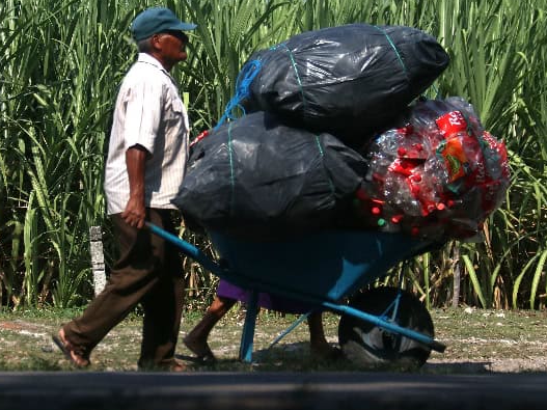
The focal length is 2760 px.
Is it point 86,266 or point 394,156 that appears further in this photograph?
point 86,266

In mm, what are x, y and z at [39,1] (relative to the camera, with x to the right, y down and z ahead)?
(-1717, -1496, 20237)

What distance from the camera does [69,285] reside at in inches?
753

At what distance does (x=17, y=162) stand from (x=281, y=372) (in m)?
9.21

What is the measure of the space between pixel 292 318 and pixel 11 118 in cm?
246

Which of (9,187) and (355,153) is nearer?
(355,153)

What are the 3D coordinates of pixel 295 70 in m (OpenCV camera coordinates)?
(0.10, -0.59, 12.04)

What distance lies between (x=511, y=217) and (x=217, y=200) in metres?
9.71

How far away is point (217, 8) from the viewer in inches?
778

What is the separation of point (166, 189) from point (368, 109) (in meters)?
0.97

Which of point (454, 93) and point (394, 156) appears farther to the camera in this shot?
point (454, 93)

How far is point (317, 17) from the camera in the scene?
2023 centimetres

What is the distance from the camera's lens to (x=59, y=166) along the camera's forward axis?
1952 centimetres

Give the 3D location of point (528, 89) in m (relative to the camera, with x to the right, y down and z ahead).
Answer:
(1.94, -0.87, 20.90)

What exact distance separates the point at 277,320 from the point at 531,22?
12.6ft

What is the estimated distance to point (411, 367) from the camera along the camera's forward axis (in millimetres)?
12053

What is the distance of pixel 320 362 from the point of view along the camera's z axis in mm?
12525

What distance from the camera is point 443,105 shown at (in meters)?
12.6

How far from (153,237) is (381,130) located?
3.80 feet

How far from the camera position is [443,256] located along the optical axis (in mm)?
20362

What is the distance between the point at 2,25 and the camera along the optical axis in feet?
66.0
